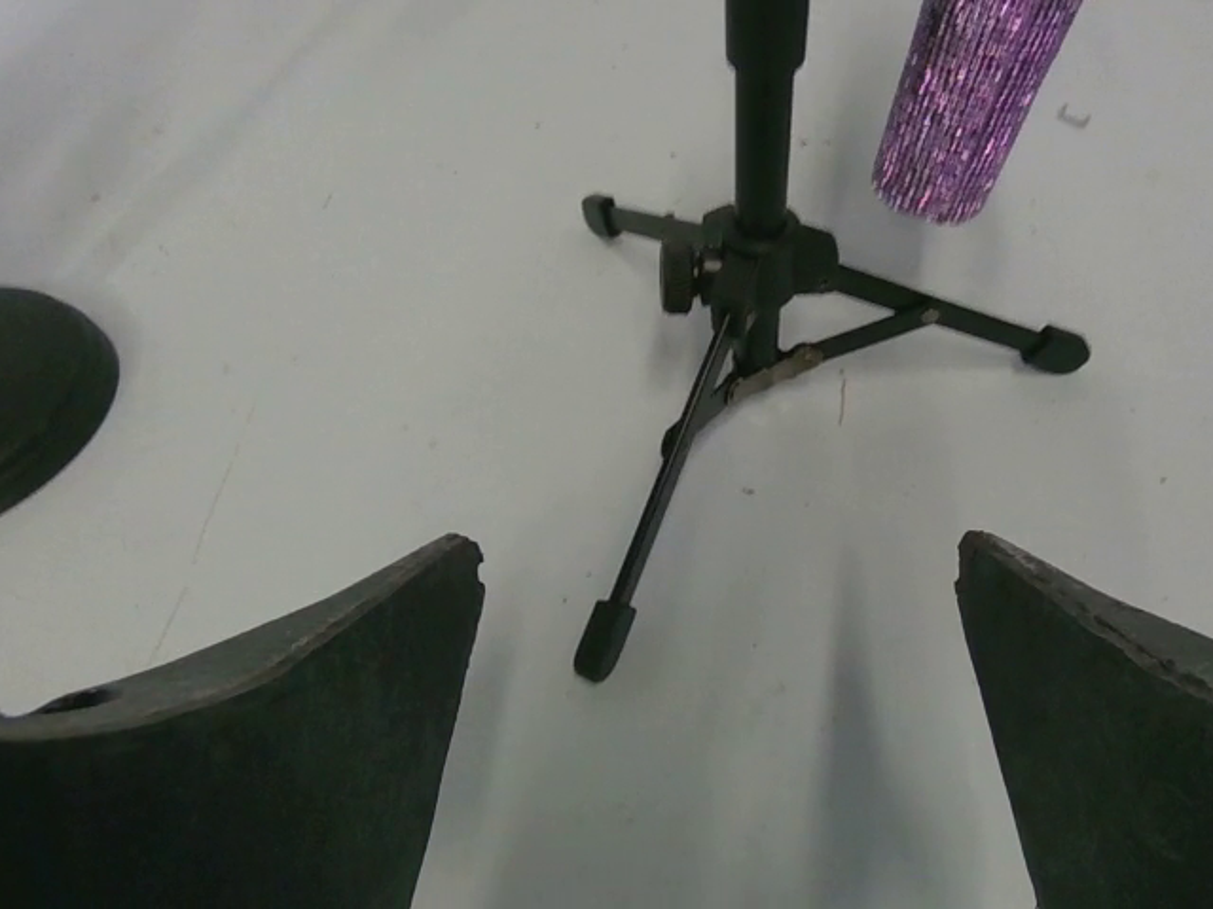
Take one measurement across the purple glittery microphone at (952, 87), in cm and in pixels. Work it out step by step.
Actual span ≈ 3.6 cm
Opposite edges: (905, 65), (1023, 121)
Span in pixels = √((1023 - 905)² + (121 - 65)²) = 131 px
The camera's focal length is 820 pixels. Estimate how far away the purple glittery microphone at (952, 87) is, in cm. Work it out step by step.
Distance = focal length × actual span / span in pixels = 820 × 3.6 / 131 = 22.5 cm
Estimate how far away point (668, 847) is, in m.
0.198
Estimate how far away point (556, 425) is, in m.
0.277
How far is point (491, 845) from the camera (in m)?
0.199
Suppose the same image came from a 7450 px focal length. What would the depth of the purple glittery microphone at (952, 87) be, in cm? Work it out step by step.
Distance = focal length × actual span / span in pixels = 7450 × 3.6 / 131 = 204.7 cm
